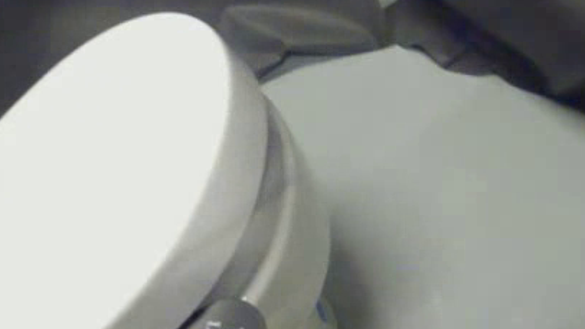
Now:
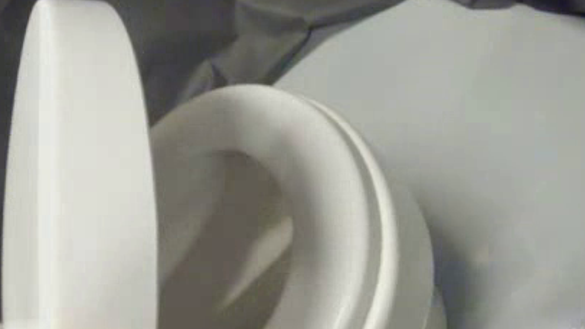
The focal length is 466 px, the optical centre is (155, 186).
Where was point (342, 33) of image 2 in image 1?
[316, 65]
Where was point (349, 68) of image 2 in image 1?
[308, 95]
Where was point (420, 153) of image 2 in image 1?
[354, 193]
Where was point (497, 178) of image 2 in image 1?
[415, 225]
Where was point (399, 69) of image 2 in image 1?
[355, 107]
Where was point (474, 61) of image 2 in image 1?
[429, 115]
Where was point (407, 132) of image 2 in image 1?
[341, 164]
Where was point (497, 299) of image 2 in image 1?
out of view
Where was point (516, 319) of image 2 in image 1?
out of view
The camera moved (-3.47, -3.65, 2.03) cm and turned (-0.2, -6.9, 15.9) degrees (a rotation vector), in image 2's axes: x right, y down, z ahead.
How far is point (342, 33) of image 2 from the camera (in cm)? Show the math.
In image 1: (316, 65)
Lens distortion: too large to triangulate
Depth by eye ≈ 81.1 cm
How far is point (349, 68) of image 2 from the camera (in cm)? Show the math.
In image 1: (308, 95)
Lens distortion: too large to triangulate
Depth by eye ≈ 77.0 cm
